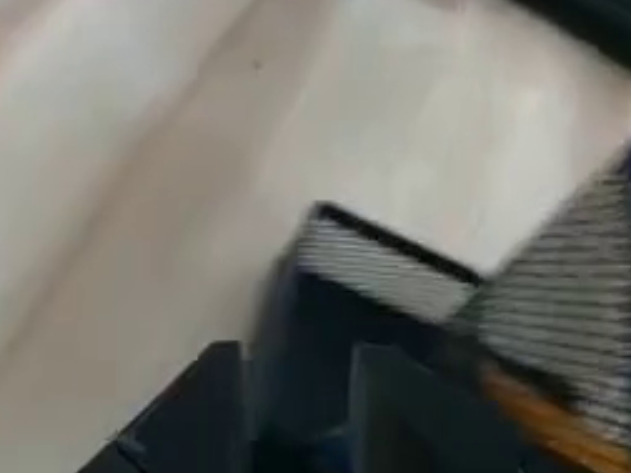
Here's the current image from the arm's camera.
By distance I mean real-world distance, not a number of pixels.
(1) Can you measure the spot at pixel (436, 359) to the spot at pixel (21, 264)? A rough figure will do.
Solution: 5 in.
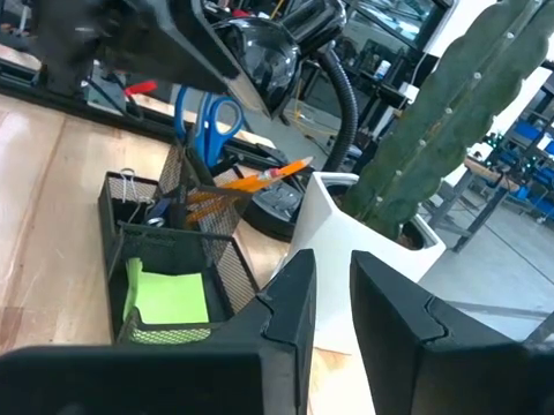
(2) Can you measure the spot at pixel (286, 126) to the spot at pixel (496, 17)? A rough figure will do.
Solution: 167 in.
